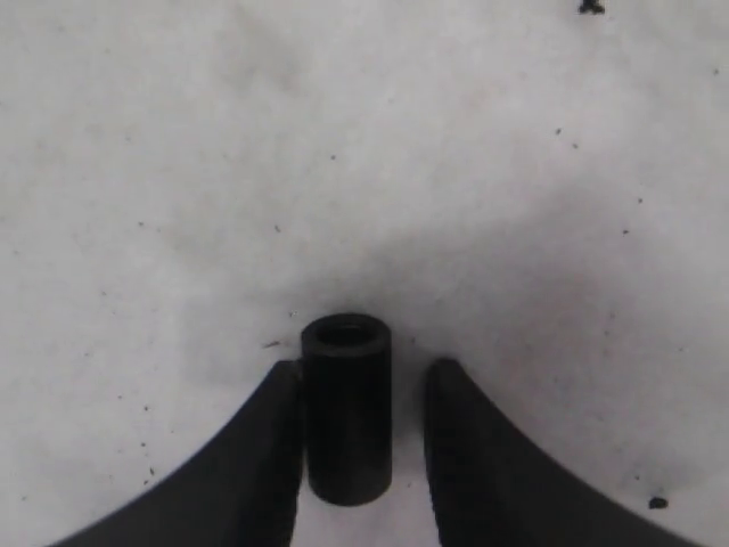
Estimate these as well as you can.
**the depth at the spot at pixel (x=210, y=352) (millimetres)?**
123 millimetres from the camera.

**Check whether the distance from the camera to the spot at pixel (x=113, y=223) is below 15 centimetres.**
Yes

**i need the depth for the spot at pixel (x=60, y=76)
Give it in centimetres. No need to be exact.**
That's 11 centimetres.

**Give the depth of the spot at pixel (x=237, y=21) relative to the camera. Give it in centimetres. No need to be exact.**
Its depth is about 10 centimetres.

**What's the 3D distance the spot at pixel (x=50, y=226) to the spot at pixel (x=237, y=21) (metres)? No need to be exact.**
They're about 0.06 metres apart.

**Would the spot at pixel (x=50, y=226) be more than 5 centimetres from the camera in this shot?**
Yes

